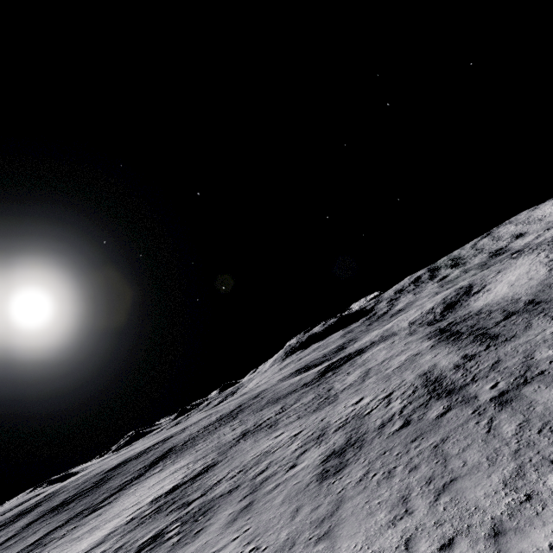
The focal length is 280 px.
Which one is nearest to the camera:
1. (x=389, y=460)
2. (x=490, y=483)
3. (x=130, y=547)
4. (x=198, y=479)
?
(x=490, y=483)

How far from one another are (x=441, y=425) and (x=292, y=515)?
749cm

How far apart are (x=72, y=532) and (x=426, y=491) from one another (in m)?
36.4

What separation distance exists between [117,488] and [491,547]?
45.9 metres

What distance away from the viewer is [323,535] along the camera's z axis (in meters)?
9.10

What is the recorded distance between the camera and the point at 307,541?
920 cm

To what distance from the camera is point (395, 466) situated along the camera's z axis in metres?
11.1

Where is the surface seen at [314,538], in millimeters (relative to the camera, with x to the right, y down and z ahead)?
(1271, 8669, 9141)

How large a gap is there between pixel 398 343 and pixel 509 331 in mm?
17822

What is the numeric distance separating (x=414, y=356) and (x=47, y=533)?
45.3 meters

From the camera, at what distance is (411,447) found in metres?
11.9

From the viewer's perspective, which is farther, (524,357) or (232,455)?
(232,455)

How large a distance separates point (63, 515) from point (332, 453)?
43.0 m

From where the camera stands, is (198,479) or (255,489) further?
(198,479)

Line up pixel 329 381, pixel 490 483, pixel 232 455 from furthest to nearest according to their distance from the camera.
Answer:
1. pixel 329 381
2. pixel 232 455
3. pixel 490 483

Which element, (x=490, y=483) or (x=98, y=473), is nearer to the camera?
(x=490, y=483)

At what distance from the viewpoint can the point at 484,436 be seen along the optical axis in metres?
10.1

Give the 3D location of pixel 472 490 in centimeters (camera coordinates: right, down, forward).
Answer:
(556, 608, 786)

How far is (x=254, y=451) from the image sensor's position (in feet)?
77.6

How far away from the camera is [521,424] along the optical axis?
9.69 m

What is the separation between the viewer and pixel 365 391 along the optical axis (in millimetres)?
24047

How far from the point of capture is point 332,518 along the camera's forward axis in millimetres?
9781

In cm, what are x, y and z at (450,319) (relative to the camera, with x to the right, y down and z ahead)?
(2414, 593, 3834)
